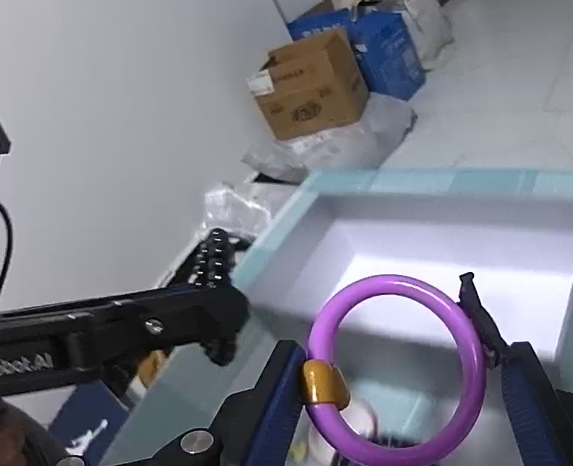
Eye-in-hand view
Which object lies further away from the lens, point (509, 128) or point (308, 301)?
Answer: It would be point (509, 128).
Point (102, 89) or point (106, 418), which one's closer?
Answer: Should be point (106, 418).
So how far away from us is point (33, 250) in this picture (centimeters)?
Answer: It's about 95.2 centimeters away.
Please identify which of point (13, 296) and point (107, 198) is nearest the camera.
Answer: That's point (13, 296).
In three-dimensional space, how far apart are point (33, 250) and point (107, 198) (centimeters)?
Answer: Somewhere around 22.6 centimeters.
